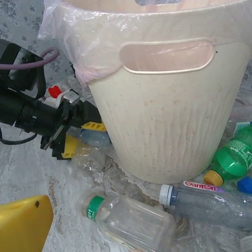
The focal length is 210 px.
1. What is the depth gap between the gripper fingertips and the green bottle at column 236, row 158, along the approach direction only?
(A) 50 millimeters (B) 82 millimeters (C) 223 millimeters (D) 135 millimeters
C
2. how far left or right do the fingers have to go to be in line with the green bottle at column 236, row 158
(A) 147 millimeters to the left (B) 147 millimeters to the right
B
